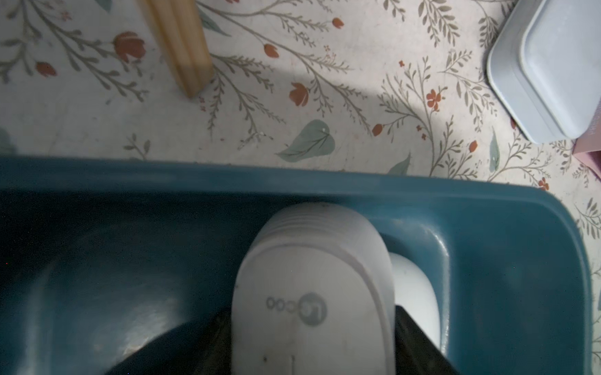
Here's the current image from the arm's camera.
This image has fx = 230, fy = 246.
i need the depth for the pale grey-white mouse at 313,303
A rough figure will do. 7 cm
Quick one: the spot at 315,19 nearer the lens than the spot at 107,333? nope
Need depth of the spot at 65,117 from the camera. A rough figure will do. 9 cm
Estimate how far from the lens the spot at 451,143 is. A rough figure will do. 16 cm
